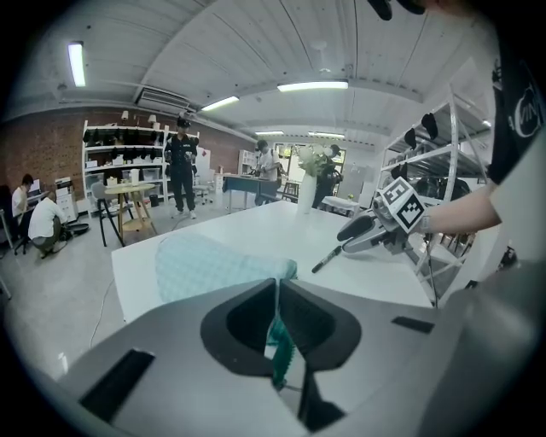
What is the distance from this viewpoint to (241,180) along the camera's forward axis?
7.430 feet

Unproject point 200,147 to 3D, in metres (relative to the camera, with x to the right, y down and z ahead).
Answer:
(-2.576, -2.410, 3.695)

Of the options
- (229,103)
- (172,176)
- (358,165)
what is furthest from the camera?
(358,165)

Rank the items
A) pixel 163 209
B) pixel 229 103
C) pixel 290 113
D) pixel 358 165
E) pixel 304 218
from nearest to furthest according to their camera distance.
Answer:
pixel 304 218 < pixel 163 209 < pixel 229 103 < pixel 290 113 < pixel 358 165

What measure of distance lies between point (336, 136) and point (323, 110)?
1096 mm

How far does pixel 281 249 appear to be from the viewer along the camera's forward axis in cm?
29.0

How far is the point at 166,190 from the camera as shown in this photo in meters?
2.86

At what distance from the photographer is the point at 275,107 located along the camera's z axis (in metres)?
3.01

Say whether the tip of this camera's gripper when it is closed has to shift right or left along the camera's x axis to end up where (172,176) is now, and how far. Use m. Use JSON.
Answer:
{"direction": "left", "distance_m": 1.874}

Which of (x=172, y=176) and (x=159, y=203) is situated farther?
(x=159, y=203)

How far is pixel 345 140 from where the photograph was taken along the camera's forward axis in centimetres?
452.0

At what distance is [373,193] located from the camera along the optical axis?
429.3cm

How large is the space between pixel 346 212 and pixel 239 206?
2.40 metres

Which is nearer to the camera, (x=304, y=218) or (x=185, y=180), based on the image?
(x=304, y=218)

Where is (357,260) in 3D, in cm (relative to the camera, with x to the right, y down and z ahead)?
(19.7, 10.4, 27.5)

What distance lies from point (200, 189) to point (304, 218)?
10.529 feet

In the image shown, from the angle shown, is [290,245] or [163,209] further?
[163,209]

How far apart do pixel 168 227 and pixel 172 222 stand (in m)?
0.21

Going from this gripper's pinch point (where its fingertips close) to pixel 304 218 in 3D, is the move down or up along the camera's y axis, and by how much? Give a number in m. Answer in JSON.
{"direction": "up", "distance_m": 0.053}

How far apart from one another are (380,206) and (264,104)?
4.17m

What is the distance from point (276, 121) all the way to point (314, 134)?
1397 millimetres

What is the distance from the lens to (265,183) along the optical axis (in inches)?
86.31

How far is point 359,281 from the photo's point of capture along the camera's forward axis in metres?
0.21

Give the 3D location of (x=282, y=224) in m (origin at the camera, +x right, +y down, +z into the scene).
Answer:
(0.024, 0.024, 0.433)

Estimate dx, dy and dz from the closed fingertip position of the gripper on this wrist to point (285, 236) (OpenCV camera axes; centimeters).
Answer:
(1.9, -0.1, 24.5)

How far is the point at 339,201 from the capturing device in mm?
2211

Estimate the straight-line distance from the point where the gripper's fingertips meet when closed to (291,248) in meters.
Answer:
0.19
